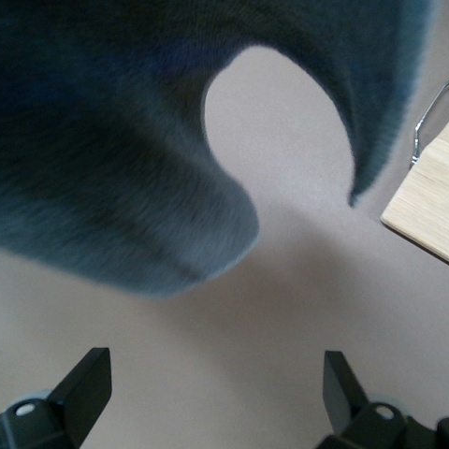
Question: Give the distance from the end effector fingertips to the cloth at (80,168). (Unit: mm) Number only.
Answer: 100

